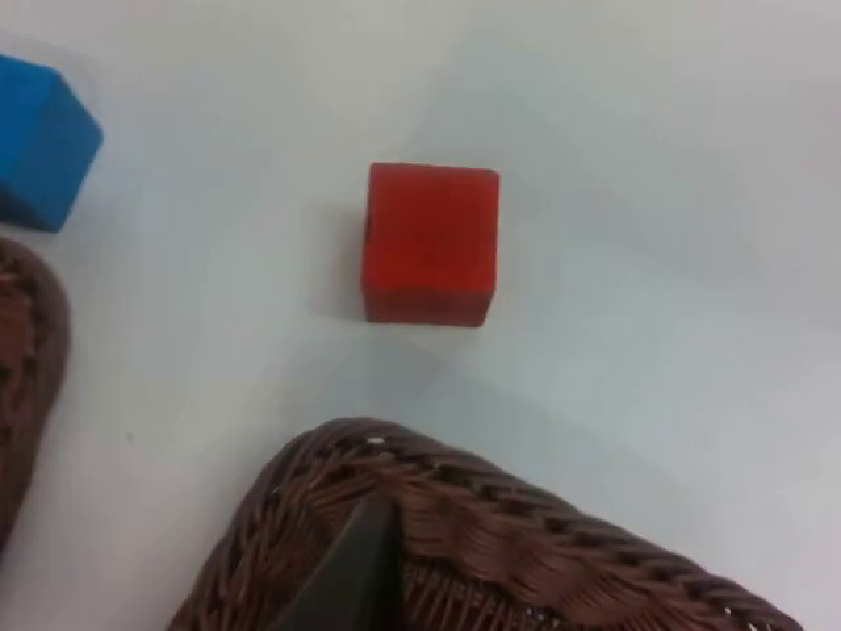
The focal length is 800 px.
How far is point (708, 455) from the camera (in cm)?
31.8
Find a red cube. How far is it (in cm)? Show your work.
Position in the image: (430, 229)
Edge pixels: (426, 323), (433, 166)
Size in the image = √((433 - 426)² + (323 - 166)²) = 157 px
Actual size ≈ 6.2 cm
Distance = focal length × actual size / size in the image = 800 × 6.2 / 157 = 31.6 cm
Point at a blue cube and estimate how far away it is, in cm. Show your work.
Position in the image: (50, 138)
Edge pixels: (51, 69), (51, 230)
Size in the image = 230 - 69 = 161 px
Actual size ≈ 6.5 cm
Distance = focal length × actual size / size in the image = 800 × 6.5 / 161 = 32.3 cm
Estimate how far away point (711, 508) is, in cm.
31.2
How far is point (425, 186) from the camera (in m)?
0.295
